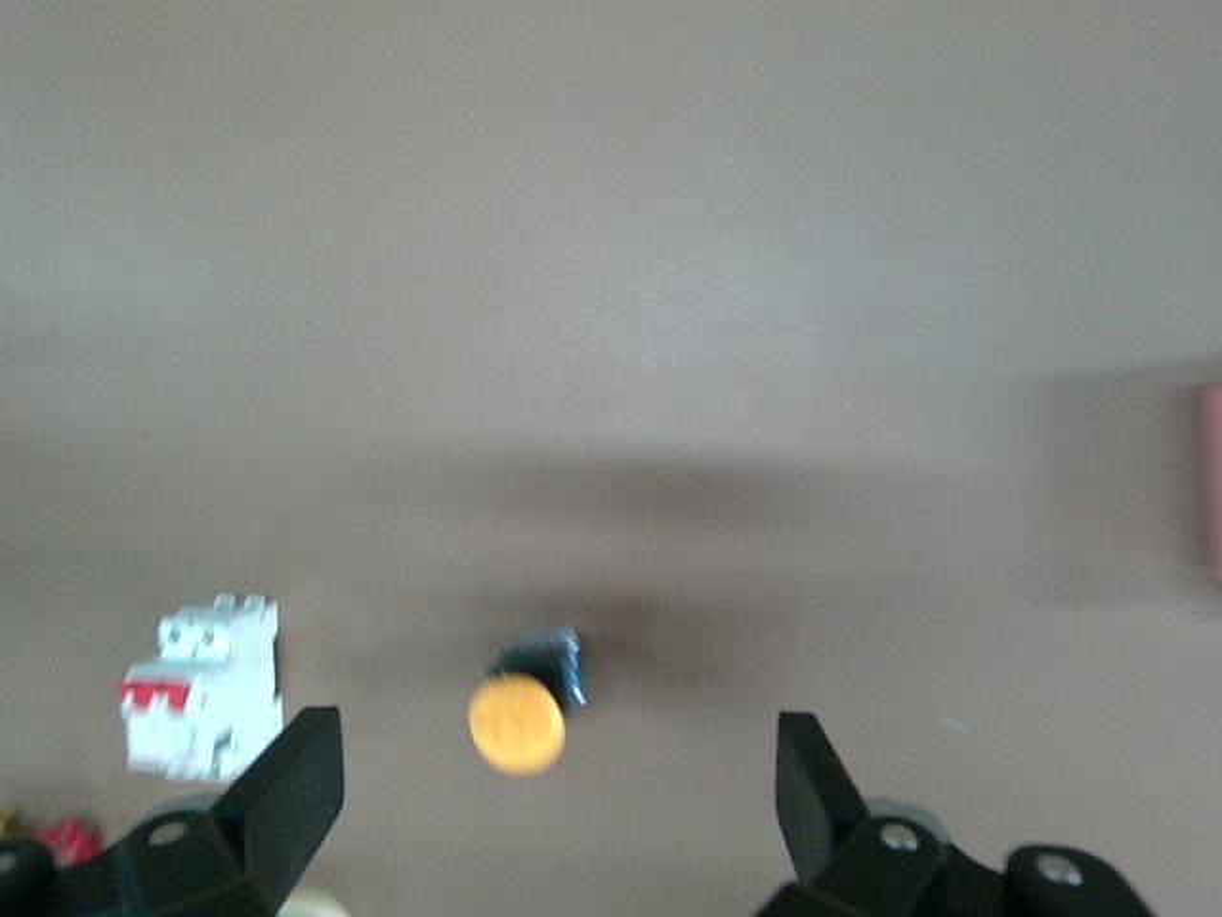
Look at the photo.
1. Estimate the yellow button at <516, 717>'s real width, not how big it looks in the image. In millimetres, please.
39 millimetres
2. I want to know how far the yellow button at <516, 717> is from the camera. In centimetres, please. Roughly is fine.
30 centimetres
